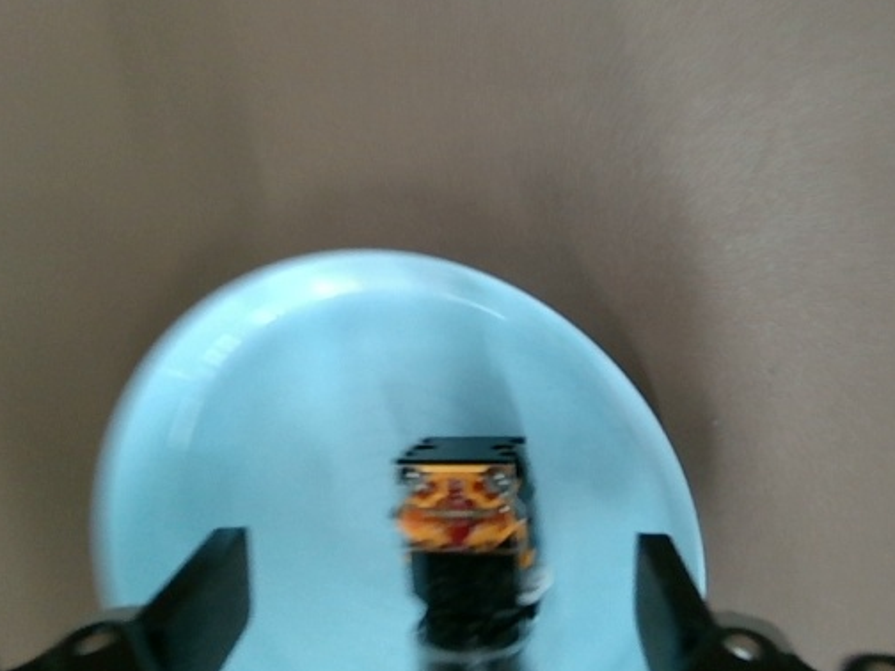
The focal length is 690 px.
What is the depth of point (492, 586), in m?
0.18
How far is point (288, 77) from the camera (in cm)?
21.0
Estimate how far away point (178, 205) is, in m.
0.22
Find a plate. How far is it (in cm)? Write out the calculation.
Pixel: (267, 416)
Opposite edges: (96, 488), (688, 488)
Size in the image = 688 - 96 = 592 px
Physical size ≈ 17.9 cm
Depth = focal length * physical size / size in the image = 690 * 17.9 / 592 = 20.9 cm
